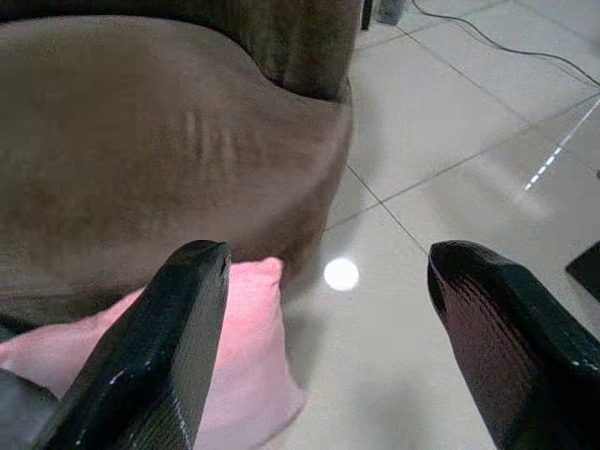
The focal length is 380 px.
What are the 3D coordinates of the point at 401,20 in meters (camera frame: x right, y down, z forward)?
(0.376, -0.725, 1.357)

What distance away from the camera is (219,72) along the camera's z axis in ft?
1.806

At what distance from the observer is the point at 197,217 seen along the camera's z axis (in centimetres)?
42.2

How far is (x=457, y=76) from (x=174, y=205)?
3.539 ft

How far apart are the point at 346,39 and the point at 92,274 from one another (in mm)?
400

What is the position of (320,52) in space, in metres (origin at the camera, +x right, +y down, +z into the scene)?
(0.029, -0.216, 0.484)

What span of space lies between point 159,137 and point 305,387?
1.564 feet

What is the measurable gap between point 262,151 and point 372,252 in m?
0.432

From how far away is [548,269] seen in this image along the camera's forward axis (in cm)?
80.7

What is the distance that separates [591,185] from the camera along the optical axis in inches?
36.65

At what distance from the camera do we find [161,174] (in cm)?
42.9

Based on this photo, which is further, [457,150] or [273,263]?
[457,150]

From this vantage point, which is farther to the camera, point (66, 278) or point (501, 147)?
point (501, 147)

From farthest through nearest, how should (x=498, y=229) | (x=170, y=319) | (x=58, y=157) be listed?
(x=498, y=229), (x=58, y=157), (x=170, y=319)

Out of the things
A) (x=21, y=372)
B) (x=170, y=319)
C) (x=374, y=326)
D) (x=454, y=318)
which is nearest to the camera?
(x=170, y=319)

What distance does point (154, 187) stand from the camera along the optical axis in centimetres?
42.1

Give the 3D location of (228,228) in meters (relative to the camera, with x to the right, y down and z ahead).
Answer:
(-0.078, 0.007, 0.432)

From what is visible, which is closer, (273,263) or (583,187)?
(273,263)

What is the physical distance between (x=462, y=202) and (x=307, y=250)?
0.453m

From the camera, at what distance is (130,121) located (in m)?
0.462

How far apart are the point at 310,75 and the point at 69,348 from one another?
1.387ft

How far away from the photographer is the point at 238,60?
583mm

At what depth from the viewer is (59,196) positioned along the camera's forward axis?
0.405 metres
